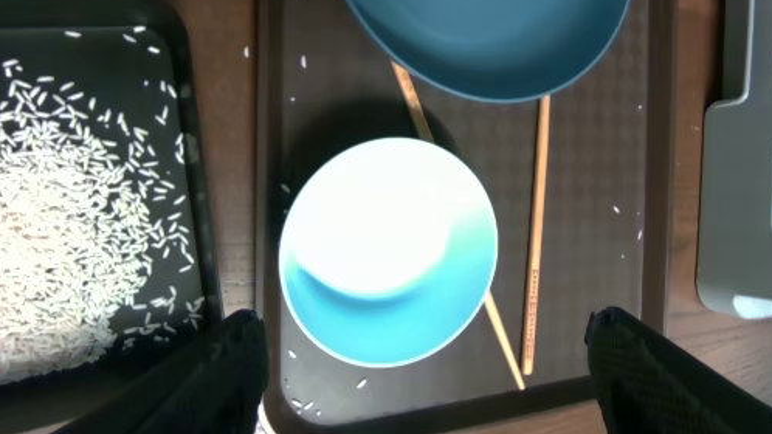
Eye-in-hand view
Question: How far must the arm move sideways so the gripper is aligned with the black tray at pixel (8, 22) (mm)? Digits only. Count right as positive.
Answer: -193

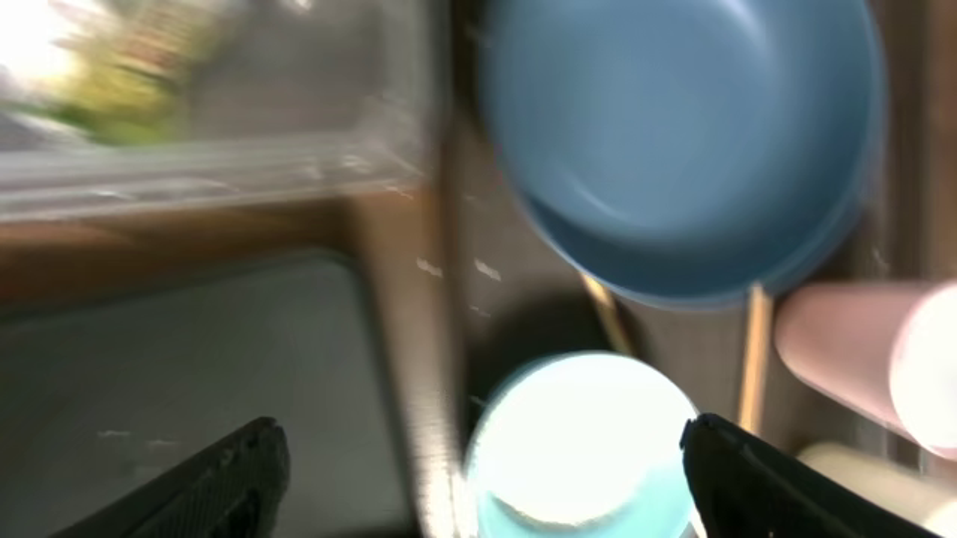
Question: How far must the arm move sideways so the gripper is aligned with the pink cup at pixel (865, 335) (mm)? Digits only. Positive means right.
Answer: 183

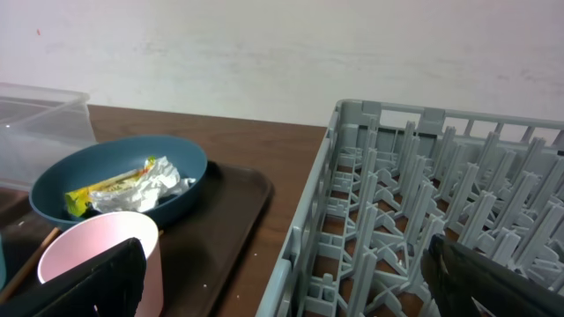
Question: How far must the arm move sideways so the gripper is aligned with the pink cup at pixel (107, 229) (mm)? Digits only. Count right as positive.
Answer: -143

